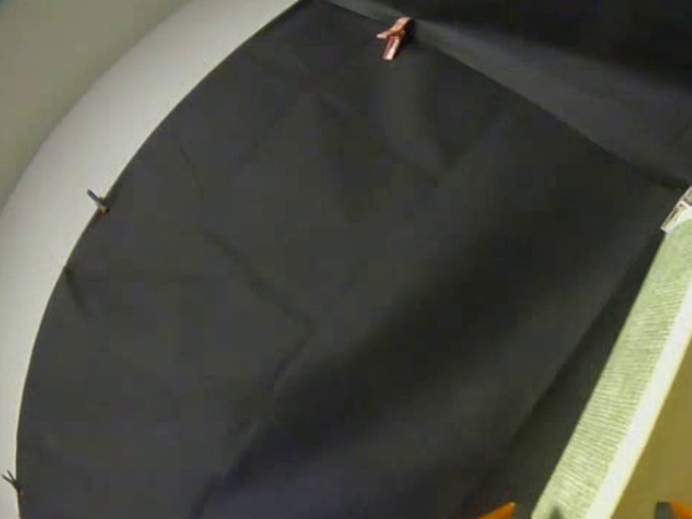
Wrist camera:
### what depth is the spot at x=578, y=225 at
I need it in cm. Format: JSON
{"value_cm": 76.6}

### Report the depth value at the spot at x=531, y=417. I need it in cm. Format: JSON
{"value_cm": 69.4}

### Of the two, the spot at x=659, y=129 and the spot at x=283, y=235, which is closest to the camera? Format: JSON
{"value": "spot at x=659, y=129"}

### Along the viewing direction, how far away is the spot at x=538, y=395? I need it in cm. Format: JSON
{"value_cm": 70.1}

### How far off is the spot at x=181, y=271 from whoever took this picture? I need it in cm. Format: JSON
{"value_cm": 102.2}

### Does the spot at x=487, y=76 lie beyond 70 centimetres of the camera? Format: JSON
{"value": true}

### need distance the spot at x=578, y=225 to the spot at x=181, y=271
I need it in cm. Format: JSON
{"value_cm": 82.0}

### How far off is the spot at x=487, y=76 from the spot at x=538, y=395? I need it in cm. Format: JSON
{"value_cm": 74.2}

